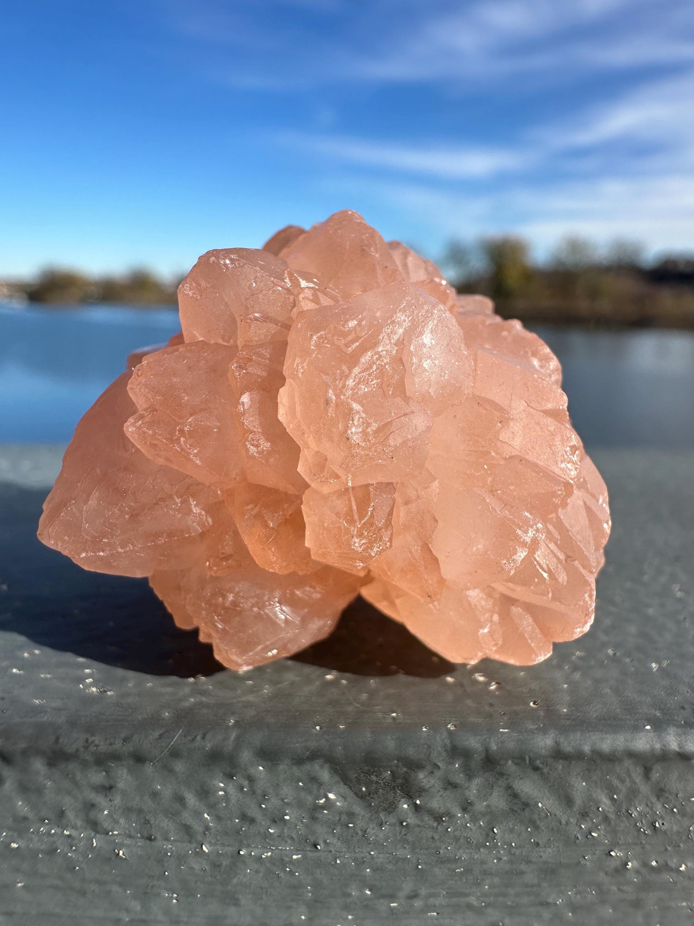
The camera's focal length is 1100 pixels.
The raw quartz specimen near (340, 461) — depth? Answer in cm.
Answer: 12.9 cm
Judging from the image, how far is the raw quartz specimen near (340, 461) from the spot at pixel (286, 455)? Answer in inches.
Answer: 0.3 in
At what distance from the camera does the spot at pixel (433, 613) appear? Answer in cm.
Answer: 14.7 cm
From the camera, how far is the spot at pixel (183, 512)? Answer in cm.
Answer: 14.5 cm
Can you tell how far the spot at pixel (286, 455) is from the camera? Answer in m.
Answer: 0.134 m
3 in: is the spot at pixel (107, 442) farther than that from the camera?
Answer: yes
